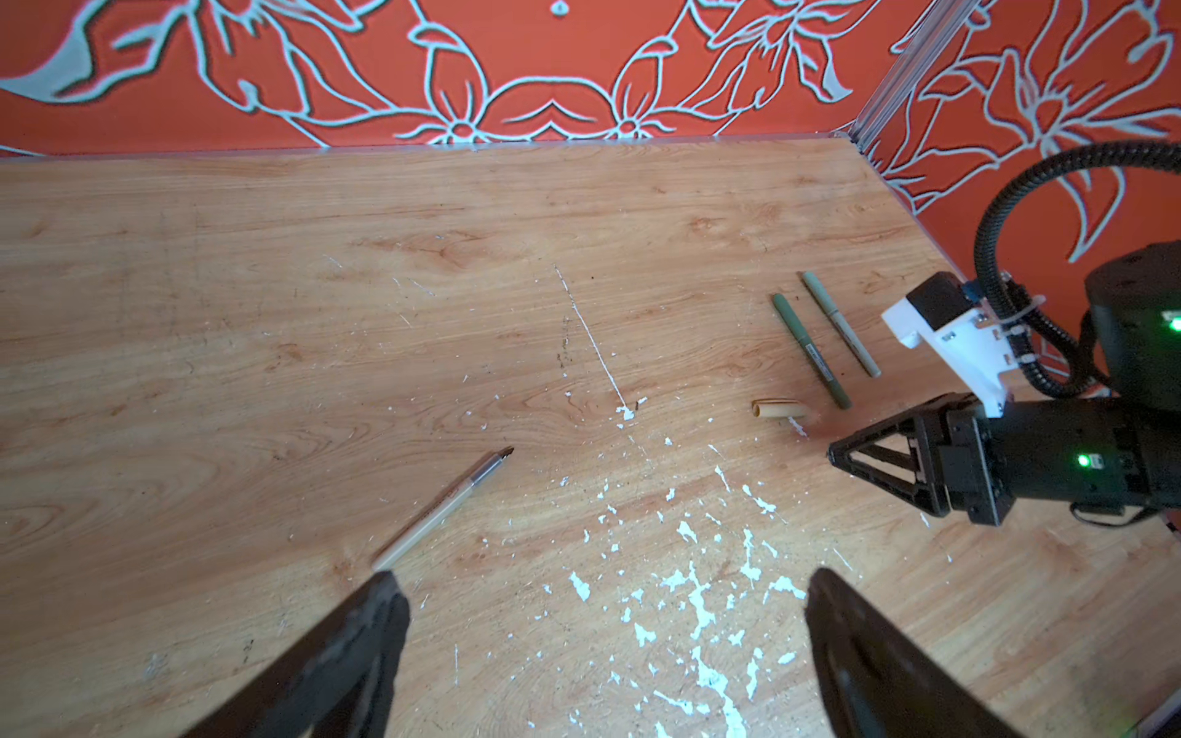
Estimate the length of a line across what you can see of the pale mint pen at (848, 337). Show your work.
True size ≈ 14.0 cm
Opposite edges: (805, 272), (876, 377)
Size in the image = sqrt((876 - 805)^2 + (377 - 272)^2) = 127 px
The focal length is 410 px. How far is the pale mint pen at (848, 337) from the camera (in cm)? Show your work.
Distance = focal length * true size / size in the image = 410 * 14.0 / 127 = 45.2 cm
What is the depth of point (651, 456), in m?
0.37
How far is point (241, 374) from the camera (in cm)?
33.6
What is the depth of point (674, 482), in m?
0.36
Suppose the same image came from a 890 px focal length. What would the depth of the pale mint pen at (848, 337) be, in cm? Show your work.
Distance = focal length * true size / size in the image = 890 * 14.0 / 127 = 98.1 cm
